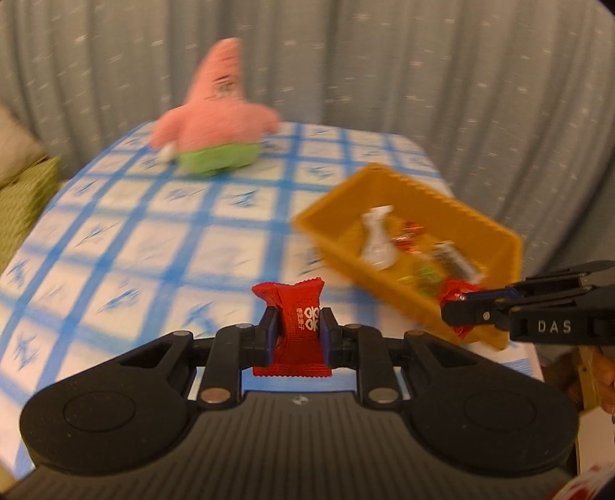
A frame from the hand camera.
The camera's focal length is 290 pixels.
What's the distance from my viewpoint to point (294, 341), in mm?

141

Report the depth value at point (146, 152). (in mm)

561

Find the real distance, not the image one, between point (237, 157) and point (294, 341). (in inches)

16.0

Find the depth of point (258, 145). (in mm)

500

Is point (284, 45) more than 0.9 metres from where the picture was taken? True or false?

false

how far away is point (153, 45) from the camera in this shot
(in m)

0.586

